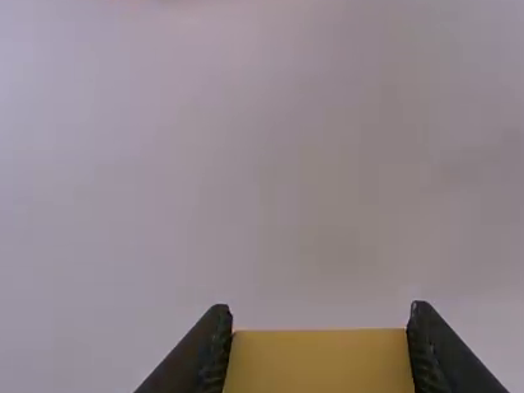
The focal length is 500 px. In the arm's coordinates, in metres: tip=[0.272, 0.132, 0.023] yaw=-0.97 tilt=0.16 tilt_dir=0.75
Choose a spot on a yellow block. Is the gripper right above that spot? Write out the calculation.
Yellow block: at (318, 388)
Where the gripper would land: (323, 332)
Gap right in the picture ≈ -0.001 m
Gap up in the picture ≈ -0.002 m
Picture right, in the arm's axes = (cos(yaw), sin(yaw)) = (cos(-0.97), sin(-0.97)) = (0.565, -0.825)
Picture up, in the arm's axes = (-sin(yaw), cos(yaw)) = (0.825, 0.565)
Move = gap right * picture right + gap up * picture up = -0.001 * (0.565, -0.825) + (-0.002) * (0.825, 0.565) = (-0.002, 0.000) m
New position = tip + move = (0.272, 0.132) + (-0.002, 0.000) = (0.270, 0.132) m
Distance to move = sqrt((-0.002)^2 + 0.000^2) = 0.002 m
Lined up (within 0.02 m)? 0.002 < 0.02, so yes
